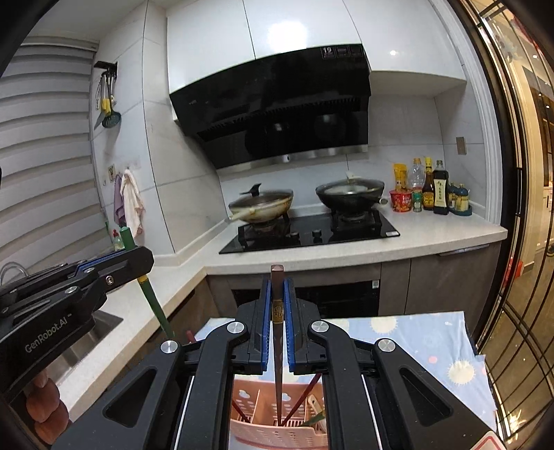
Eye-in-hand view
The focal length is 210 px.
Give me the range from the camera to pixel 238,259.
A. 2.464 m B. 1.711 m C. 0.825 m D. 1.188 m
C
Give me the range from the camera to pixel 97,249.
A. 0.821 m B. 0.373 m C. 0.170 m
A
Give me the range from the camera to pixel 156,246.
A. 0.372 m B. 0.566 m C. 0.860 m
C
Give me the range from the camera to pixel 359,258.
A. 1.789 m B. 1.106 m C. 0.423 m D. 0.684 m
D
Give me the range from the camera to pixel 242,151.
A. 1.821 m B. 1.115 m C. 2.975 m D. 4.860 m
B
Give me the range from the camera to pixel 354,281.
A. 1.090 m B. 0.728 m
B
